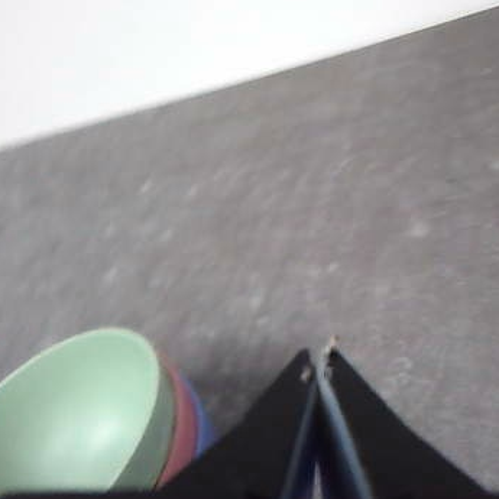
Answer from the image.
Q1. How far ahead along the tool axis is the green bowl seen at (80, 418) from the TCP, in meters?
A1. 0.248 m

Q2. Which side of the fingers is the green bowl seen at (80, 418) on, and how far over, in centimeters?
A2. 15.8 cm to the left

